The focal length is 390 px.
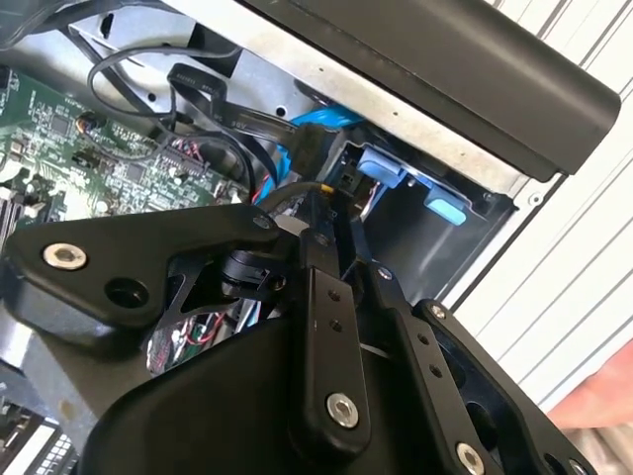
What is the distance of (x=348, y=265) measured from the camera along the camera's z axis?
0.131m

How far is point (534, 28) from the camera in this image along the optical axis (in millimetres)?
260

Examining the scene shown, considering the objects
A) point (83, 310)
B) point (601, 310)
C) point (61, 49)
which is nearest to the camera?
point (83, 310)

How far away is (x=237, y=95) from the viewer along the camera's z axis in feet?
0.647

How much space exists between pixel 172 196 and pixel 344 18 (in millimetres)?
222

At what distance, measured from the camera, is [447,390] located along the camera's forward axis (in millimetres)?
81

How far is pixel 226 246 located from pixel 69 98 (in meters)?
0.256

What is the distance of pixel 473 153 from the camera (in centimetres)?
13.7

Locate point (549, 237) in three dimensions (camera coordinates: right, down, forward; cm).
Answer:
(19.4, 0.2, 32.2)

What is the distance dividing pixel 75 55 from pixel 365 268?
277 mm

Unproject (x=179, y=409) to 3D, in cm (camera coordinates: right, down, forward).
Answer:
(-2.1, 2.7, 6.1)

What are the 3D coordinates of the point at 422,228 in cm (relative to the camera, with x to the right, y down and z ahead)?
(6.0, -0.4, 21.7)

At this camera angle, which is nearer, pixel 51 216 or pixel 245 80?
pixel 245 80

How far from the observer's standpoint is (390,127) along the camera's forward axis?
0.437ft

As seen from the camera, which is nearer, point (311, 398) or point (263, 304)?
point (311, 398)

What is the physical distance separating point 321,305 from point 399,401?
1.02 inches

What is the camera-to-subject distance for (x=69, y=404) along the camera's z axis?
6.2cm

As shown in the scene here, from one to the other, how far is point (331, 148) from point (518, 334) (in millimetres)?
310

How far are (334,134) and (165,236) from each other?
0.084 m

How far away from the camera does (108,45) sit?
7.46 inches

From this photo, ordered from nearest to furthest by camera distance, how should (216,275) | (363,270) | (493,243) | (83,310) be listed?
(83,310) → (216,275) → (363,270) → (493,243)

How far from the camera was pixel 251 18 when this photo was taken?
0.395ft

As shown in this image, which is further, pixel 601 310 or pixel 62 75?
pixel 601 310
